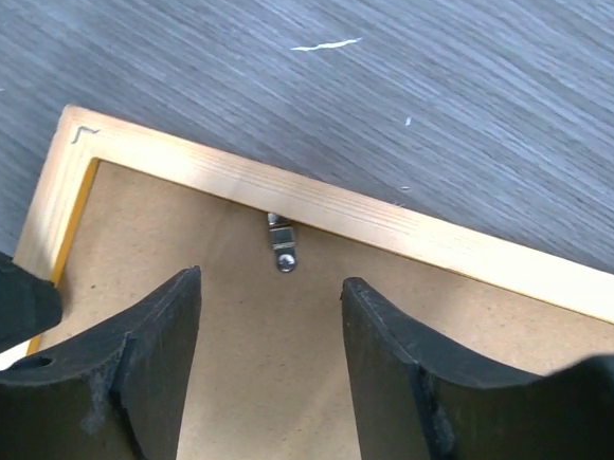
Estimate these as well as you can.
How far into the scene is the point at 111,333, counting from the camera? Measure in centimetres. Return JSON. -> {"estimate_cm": 9.0}
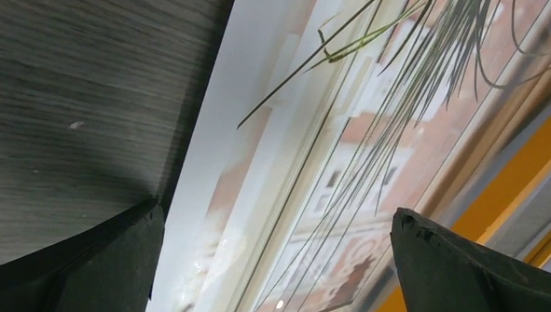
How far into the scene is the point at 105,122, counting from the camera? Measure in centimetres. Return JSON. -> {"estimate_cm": 12.2}
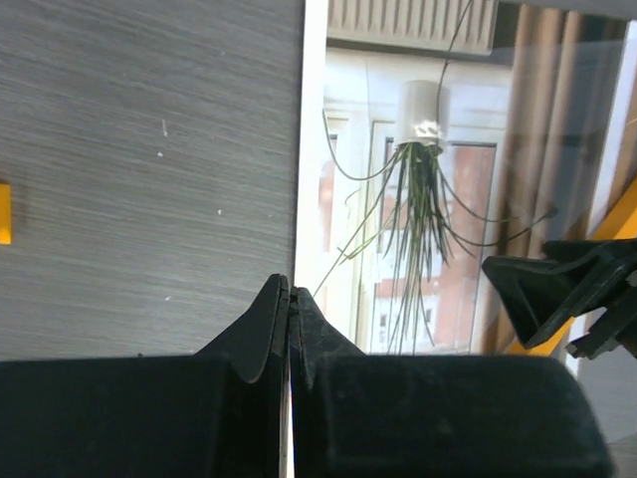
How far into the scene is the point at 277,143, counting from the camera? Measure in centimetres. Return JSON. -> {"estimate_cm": 30.7}
